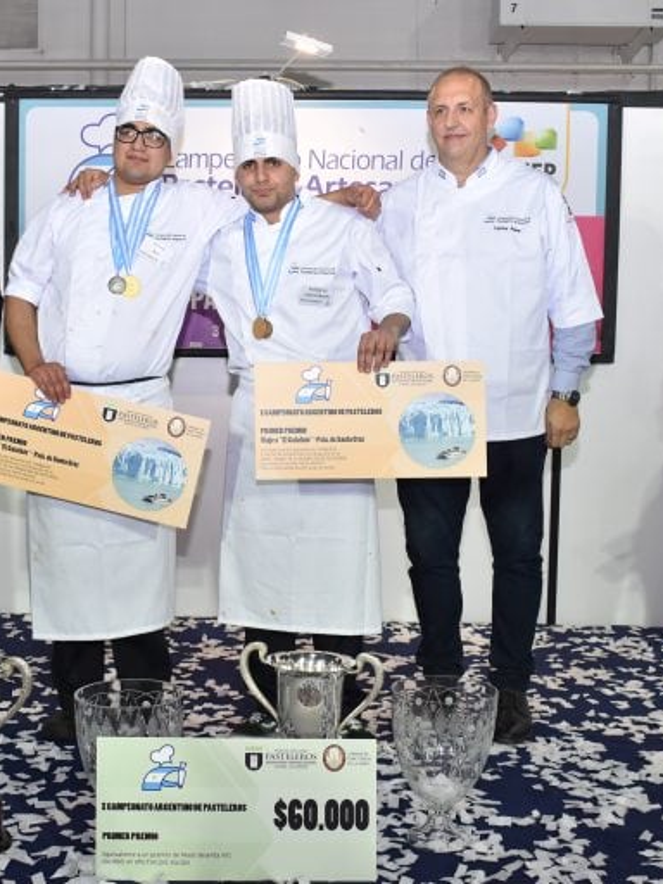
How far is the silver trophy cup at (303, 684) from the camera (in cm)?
219.1
